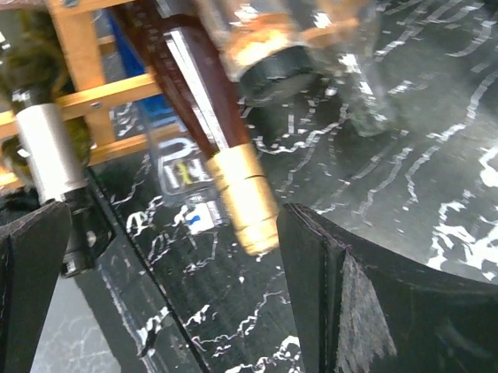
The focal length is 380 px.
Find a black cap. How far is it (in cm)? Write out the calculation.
Location: (283, 72)
Opposite edges: (240, 90), (313, 62)
Size in the image = √((313 - 240)² + (90 - 62)²) = 78 px
Physical size ≈ 2.7 cm
Distance = focal length × physical size / size in the image = 380 × 2.7 / 78 = 13.2 cm
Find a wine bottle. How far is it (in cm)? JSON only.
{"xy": [161, 26], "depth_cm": 24.0}
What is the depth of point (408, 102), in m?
0.298
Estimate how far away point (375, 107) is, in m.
0.245
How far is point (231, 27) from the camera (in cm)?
14.3
